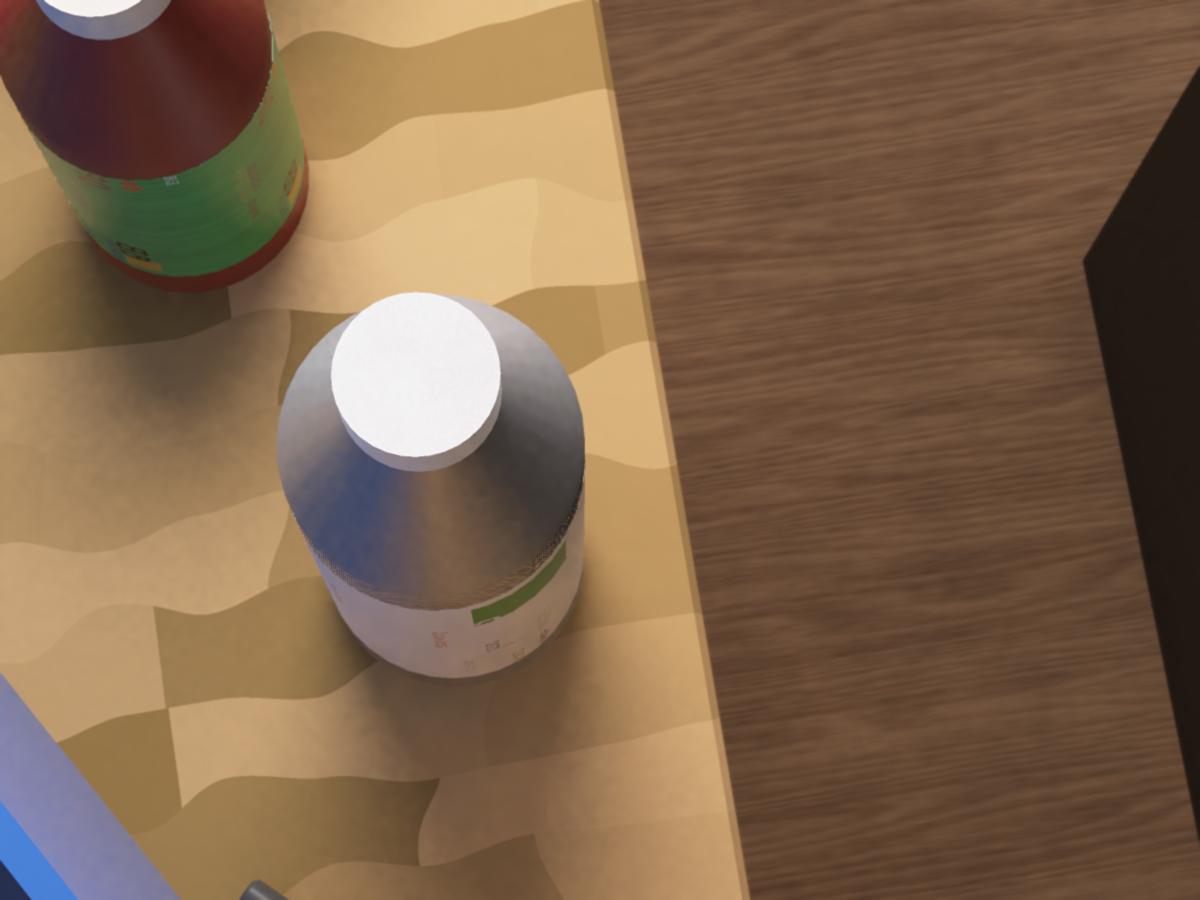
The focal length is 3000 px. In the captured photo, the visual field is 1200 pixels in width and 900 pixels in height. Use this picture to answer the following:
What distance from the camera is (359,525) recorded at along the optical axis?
0.57 meters

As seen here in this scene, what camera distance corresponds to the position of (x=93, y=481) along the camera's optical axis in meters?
0.72

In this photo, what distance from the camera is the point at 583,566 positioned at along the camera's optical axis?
716 millimetres

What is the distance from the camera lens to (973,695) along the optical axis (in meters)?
1.60

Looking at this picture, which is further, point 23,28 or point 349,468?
point 23,28

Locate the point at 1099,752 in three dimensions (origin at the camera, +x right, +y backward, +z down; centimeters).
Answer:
(26.5, -159.6, 16.1)

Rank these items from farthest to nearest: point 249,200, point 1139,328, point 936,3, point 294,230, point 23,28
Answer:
point 936,3, point 1139,328, point 294,230, point 249,200, point 23,28

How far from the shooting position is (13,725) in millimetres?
625

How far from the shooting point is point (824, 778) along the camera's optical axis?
159.2 centimetres

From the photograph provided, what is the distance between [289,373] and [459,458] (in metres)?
0.19

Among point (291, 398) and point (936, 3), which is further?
point (936, 3)

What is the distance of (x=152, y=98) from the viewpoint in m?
0.61

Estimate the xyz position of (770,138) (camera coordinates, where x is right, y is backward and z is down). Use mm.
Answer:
(95, -1668, -173)

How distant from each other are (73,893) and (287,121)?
0.25 metres

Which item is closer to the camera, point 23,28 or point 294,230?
point 23,28

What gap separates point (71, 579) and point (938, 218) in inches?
39.67

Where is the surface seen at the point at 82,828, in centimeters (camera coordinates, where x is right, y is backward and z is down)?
(-10.2, -59.1, 7.4)

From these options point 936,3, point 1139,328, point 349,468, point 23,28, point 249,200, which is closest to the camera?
point 349,468

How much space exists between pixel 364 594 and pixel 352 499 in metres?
0.04

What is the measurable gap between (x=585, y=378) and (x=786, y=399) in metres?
0.92

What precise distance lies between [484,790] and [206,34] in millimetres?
195

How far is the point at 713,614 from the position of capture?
1.61 metres

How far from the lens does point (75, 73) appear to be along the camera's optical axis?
1.998ft
